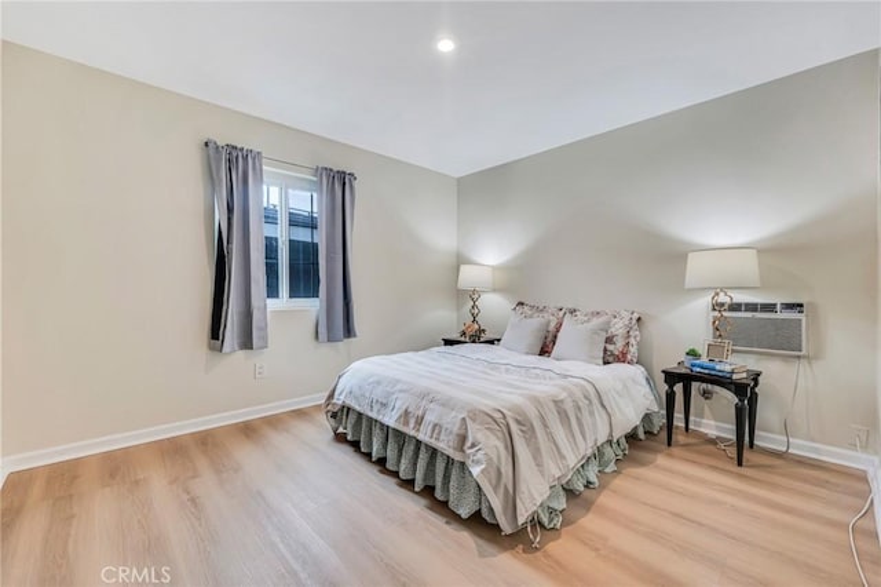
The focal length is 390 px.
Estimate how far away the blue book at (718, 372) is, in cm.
252.9
